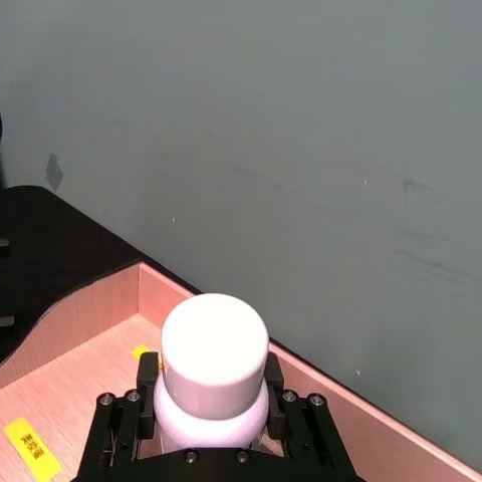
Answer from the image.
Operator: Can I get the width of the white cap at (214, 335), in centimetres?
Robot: About 3.1 centimetres.
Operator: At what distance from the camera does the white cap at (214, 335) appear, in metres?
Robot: About 0.123 metres.
